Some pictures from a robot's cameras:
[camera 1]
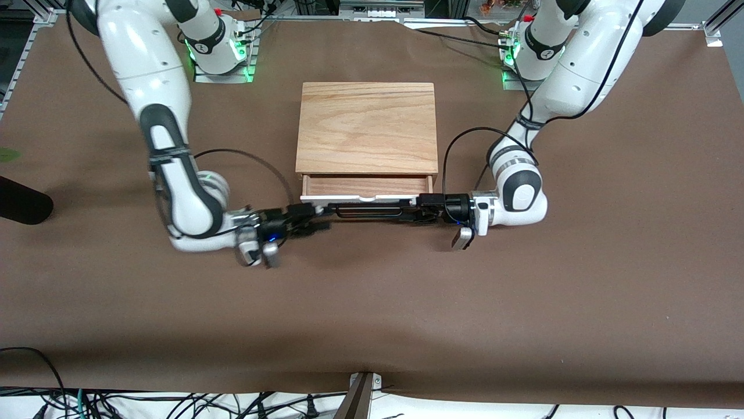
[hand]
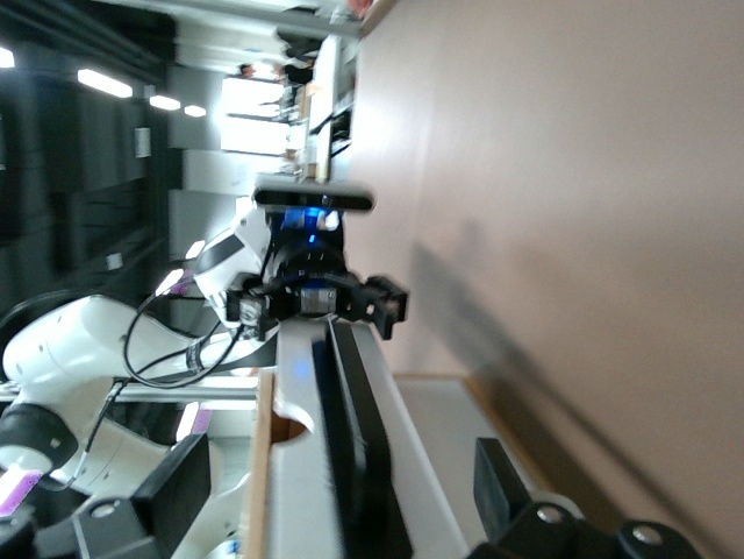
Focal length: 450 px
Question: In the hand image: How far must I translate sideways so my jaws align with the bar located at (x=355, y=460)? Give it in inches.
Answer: right: 0.1

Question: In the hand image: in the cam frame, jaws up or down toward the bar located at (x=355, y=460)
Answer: down

